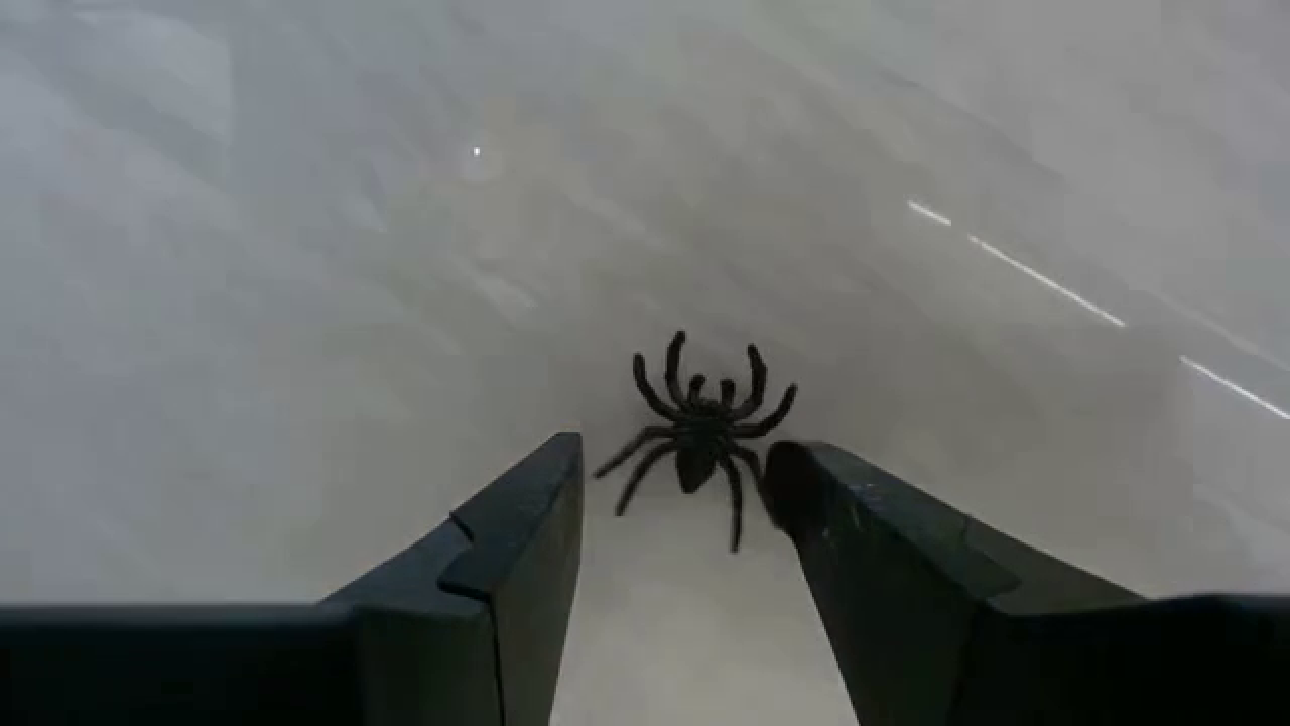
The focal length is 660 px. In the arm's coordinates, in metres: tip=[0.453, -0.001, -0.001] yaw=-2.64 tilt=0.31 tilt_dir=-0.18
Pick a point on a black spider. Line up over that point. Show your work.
Black spider: at (698, 428)
Where the gripper would land: (706, 475)
Error right in the image ≈ -0.001 m
Error up in the image ≈ 0.008 m
Image right, in the arm's axes = (cos(yaw), sin(yaw)) = (cos(-2.64), sin(-2.64)) = (-0.877, -0.481)
Image up, in the arm's axes = (-sin(yaw), cos(yaw)) = (0.481, -0.877)
Move = error right · image right + error up · image up = -0.001 · (-0.877, -0.481) + 0.008 · (0.481, -0.877) = (0.005, -0.007) m
New position = tip + move = (0.453, -0.001) + (0.005, -0.007) = (0.458, -0.008) m
Distance to move = √(0.005² + (-0.007)²) = 0.009 m
Lined up before moving (within 0.02 m)? 0.009 < 0.02, so yes
